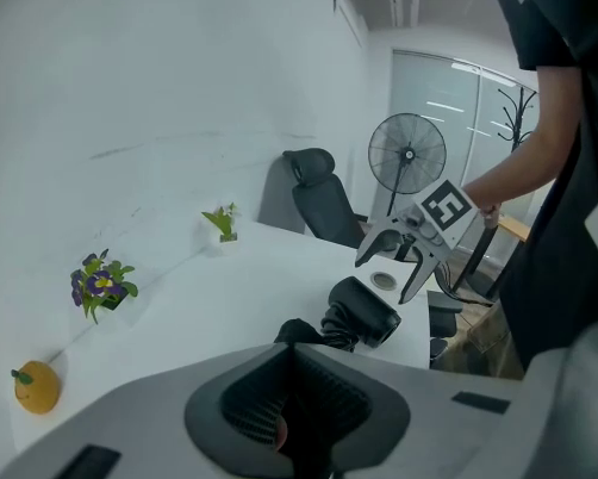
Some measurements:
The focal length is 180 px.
How distant is the surface at (135,355) from the surface at (268,141)? Roughly is fine.
Going straight from the surface at (268,141) to the surface at (135,355) covers 74 cm.
Could you estimate how far the surface at (135,355) is from the camera? Roughly is fine.
The distance between the lens and the surface at (135,355) is 21 cm.
Range to the surface at (298,254)? Roughly is fine.
Relative to the camera, the surface at (298,254) sits at a depth of 50 cm.
